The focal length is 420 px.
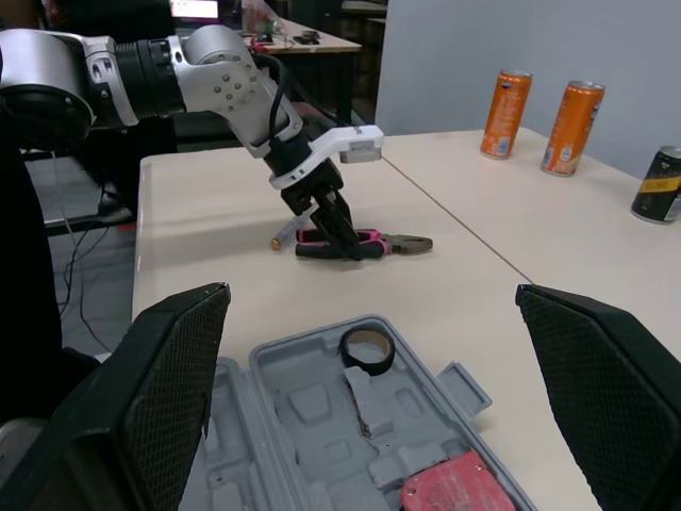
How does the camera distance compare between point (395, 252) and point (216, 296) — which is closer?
point (216, 296)

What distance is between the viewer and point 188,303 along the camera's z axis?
0.083 meters

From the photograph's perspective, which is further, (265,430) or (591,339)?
(265,430)

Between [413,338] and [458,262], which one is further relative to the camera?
[458,262]

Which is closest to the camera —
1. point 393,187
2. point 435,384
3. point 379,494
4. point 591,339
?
point 591,339

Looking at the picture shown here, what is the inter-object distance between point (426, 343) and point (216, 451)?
185mm

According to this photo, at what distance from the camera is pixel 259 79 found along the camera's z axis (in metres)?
0.352

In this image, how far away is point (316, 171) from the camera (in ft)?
1.306

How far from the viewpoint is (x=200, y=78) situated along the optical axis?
32.8cm

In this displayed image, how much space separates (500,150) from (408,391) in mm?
560

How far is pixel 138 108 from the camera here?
330mm

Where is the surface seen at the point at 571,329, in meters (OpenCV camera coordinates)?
(0.045, 0.014, 0.080)

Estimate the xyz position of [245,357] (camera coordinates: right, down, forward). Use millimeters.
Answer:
(-78, 80, 335)

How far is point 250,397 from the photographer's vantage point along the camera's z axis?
0.283m

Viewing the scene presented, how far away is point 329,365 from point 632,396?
0.271 metres

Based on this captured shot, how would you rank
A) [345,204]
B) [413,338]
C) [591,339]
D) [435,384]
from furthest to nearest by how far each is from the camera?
[345,204], [413,338], [435,384], [591,339]

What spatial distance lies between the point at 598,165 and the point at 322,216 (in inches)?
22.56

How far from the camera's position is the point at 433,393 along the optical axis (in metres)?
0.294

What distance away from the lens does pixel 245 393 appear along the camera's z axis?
28.6cm

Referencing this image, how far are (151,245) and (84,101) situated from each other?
0.194 meters

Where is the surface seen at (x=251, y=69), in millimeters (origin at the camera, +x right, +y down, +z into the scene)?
(-75, -156, 343)

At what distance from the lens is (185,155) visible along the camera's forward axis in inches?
27.11

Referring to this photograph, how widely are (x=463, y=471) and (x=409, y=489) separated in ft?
0.113
